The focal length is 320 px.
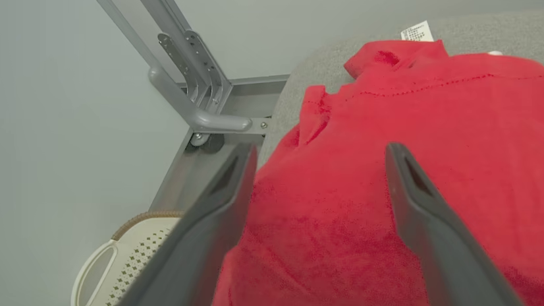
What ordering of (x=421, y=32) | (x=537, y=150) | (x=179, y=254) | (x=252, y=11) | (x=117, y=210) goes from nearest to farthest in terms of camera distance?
(x=179, y=254), (x=537, y=150), (x=421, y=32), (x=117, y=210), (x=252, y=11)

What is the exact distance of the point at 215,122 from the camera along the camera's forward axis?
76.4cm

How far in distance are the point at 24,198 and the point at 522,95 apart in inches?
22.45

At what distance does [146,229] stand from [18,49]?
0.331 metres

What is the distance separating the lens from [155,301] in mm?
63

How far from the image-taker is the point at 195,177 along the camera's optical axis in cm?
80.9

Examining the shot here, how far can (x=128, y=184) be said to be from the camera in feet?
2.039

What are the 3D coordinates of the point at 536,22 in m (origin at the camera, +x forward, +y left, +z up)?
(0.259, -0.246, 0.121)

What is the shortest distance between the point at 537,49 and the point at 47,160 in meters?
0.610

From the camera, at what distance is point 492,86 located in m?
0.122

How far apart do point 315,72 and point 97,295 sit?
506 millimetres

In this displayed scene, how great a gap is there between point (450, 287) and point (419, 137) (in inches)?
2.78

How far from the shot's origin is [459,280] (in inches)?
2.36

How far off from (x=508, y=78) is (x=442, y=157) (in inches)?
2.09

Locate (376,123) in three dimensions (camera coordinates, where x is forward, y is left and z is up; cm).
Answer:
(13.0, -4.4, 1.2)

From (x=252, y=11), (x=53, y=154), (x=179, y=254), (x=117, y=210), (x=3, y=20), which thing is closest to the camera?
(x=179, y=254)

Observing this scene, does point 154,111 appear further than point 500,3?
Yes

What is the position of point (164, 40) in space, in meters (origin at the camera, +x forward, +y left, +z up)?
(0.669, 0.216, 0.230)

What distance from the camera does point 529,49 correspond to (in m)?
0.243

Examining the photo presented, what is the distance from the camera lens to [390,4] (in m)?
0.566

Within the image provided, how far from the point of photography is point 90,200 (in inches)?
22.04

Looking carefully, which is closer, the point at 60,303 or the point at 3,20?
the point at 3,20

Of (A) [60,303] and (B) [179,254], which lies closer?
(B) [179,254]
